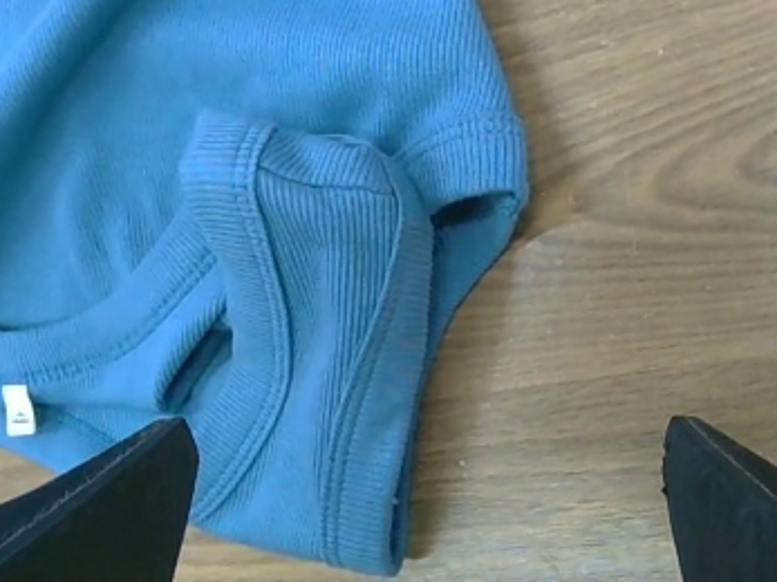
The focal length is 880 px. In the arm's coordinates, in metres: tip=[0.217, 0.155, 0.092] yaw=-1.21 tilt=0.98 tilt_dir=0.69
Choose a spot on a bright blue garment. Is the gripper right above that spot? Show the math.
Bright blue garment: pixel (133, 126)
Spot straight below the gripper: (573, 414)
Offset right in the picture ≈ -0.123 m
Offset up in the picture ≈ 0.083 m
Picture right, in the arm's axes = (cos(yaw), sin(yaw)) = (cos(-1.21), sin(-1.21)) = (0.353, -0.936)
Picture up, in the arm's axes = (-sin(yaw), cos(yaw)) = (0.936, 0.353)
Move = offset right × picture right + offset up × picture up = -0.123 × (0.353, -0.936) + 0.083 × (0.936, 0.353) = (0.034, 0.144) m
New position = tip + move = (0.217, 0.155) + (0.034, 0.144) = (0.251, 0.299) m
Length of the move = √(0.034² + 0.144²) = 0.148 m
Lined up (within 0.02 m)? 0.148 ≥ 0.02, so no
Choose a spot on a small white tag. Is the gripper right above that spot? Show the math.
Small white tag: pixel (14, 395)
Spot straight below the gripper: (573, 414)
Offset right in the picture ≈ -0.179 m
Offset up in the picture ≈ 0.004 m
Picture right, in the arm's axes = (cos(yaw), sin(yaw)) = (cos(-1.21), sin(-1.21)) = (0.353, -0.936)
Picture up, in the arm's axes = (-sin(yaw), cos(yaw)) = (0.936, 0.353)
Move = offset right × picture right + offset up × picture up = -0.179 × (0.353, -0.936) + 0.004 × (0.936, 0.353) = (-0.059, 0.169) m
New position = tip + move = (0.217, 0.155) + (-0.059, 0.169) = (0.158, 0.324) m
Length of the move = √((-0.059)² + 0.169²) = 0.179 m
Lined up (within 0.02 m)? 0.179 ≥ 0.02, so no
